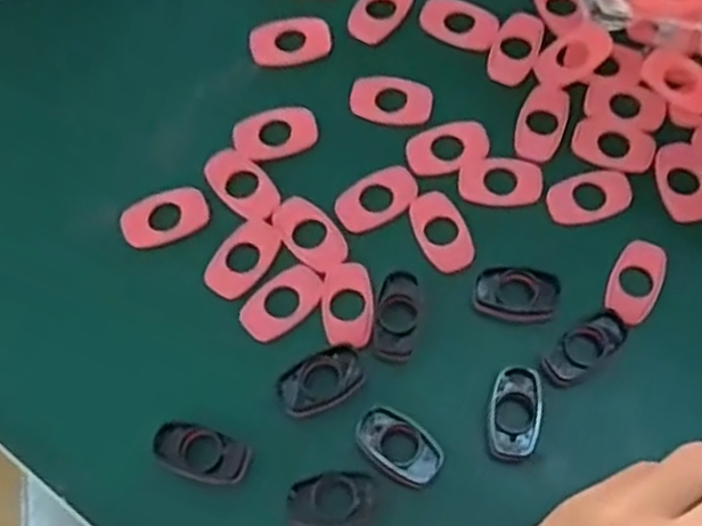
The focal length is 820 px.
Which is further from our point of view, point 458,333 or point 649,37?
point 649,37

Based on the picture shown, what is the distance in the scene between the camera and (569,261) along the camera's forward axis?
0.999 feet

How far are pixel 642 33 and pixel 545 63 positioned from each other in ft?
0.141

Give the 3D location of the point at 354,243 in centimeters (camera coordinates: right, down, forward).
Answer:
(0.3, -0.7, 31.9)

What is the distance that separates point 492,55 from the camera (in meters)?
0.341

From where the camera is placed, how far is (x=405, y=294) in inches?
11.89

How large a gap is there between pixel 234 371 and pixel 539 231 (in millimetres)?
126

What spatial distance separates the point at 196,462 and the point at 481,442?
10.0 centimetres

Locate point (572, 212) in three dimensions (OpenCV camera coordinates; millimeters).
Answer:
(86, -19, 311)

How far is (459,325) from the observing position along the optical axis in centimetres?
29.9

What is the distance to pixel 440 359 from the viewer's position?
296mm

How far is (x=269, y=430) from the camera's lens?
0.960ft

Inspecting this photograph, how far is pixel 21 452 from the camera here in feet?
1.017

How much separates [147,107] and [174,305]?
9.3 centimetres

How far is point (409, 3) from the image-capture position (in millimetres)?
355

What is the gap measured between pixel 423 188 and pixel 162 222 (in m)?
0.101

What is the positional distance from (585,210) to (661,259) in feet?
0.114

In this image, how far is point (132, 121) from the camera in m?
0.358

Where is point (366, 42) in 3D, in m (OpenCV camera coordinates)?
(0.009, -0.089, 0.351)
